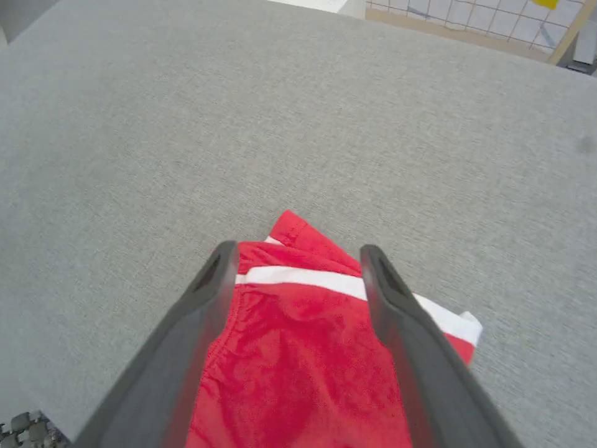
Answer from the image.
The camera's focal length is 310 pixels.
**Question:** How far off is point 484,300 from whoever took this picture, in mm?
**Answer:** 201 mm

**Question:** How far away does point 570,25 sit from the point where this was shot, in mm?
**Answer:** 557 mm

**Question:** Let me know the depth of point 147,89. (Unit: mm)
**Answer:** 319 mm

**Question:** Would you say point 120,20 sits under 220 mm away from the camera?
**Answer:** no

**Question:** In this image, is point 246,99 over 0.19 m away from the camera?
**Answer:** yes

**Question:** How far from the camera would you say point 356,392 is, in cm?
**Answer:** 18.7 cm

